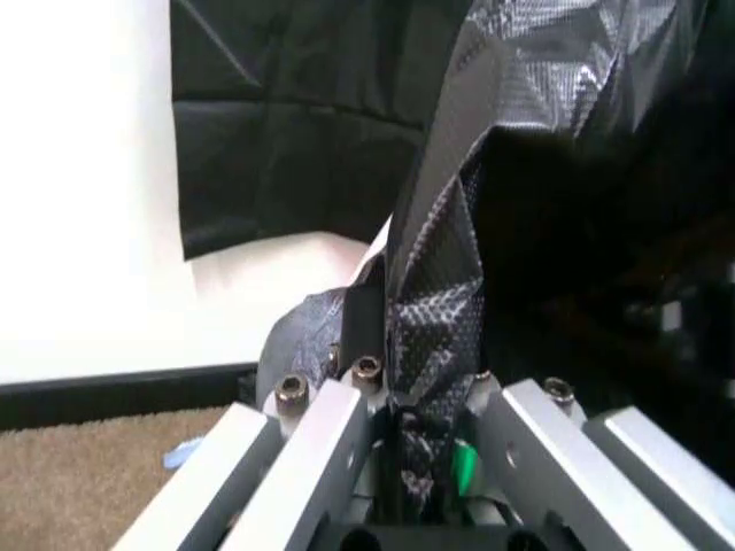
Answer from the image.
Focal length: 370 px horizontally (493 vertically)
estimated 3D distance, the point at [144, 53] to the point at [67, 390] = 31.2 centimetres
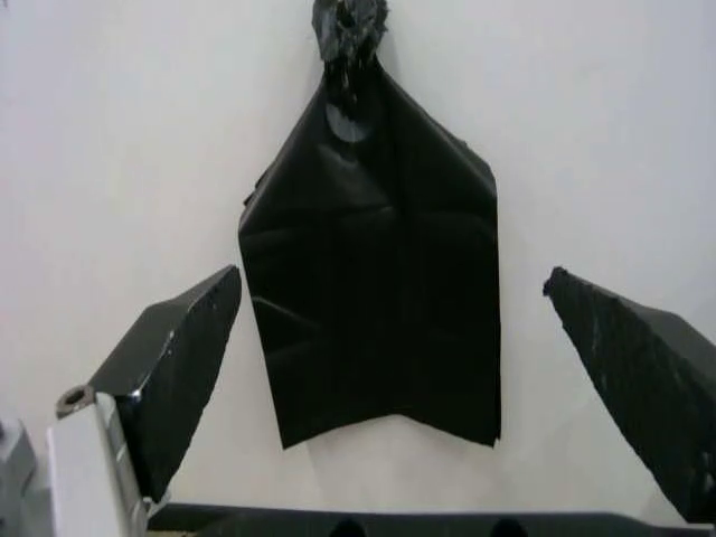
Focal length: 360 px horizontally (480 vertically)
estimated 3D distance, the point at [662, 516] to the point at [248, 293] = 63.3 centimetres
